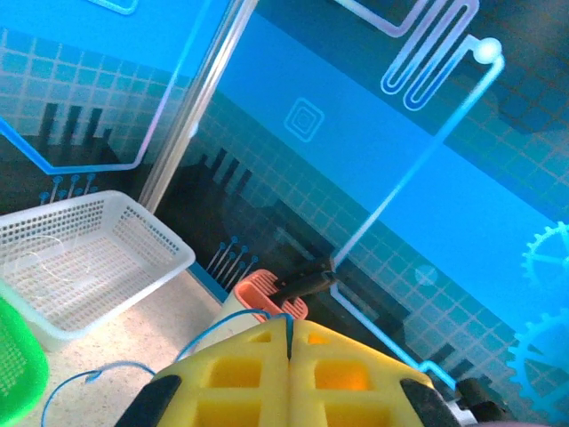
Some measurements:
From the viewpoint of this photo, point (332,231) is 759 millimetres away.
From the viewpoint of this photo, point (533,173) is 574 millimetres away.
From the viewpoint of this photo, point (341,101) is 696 millimetres away.
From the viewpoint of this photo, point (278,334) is 81 millimetres away.
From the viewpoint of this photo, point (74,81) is 596 millimetres away.
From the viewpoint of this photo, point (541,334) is 614 millimetres away.
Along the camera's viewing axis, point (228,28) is 750 millimetres out.
